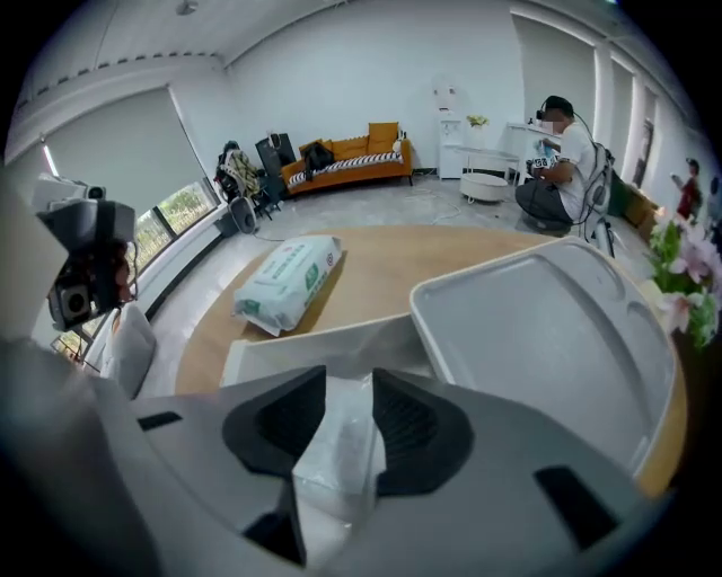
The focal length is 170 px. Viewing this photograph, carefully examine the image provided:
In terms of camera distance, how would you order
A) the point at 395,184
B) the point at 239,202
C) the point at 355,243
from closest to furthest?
the point at 355,243
the point at 239,202
the point at 395,184

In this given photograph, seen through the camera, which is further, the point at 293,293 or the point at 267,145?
the point at 267,145

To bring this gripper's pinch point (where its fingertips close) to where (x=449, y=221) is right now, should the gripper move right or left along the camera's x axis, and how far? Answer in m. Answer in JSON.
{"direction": "right", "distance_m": 0.755}

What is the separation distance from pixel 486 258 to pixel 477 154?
1.452m

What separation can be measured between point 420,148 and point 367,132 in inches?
31.20

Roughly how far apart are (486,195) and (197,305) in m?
2.805

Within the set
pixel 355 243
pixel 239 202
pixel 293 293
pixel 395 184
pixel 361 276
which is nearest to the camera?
pixel 293 293

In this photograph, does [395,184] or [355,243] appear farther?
[395,184]

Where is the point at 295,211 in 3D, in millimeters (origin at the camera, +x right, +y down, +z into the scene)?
(-800, -1011, 2141)

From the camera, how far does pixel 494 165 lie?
1.734 meters

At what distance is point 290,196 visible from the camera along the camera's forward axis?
268.8 cm

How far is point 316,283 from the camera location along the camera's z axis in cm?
25.6

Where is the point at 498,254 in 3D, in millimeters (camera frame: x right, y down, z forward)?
(252, -55, 243)

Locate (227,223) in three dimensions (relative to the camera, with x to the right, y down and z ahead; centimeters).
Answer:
(-188.8, -92.5, 211.6)

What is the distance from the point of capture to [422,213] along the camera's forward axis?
134.2 cm

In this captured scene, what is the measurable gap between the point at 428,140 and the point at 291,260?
9.083 feet

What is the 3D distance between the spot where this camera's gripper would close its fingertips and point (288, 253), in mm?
219

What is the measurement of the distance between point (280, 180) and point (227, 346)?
3125 mm

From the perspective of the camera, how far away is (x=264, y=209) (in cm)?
233.9

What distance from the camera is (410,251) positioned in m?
0.292

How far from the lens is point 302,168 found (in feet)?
7.416

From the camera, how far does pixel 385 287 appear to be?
0.249 meters

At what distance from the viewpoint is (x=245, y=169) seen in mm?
1630

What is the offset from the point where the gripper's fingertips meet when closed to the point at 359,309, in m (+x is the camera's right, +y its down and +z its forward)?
(0.014, -0.020, 0.127)

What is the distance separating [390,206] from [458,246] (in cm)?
147.3

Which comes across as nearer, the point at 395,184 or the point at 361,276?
the point at 361,276
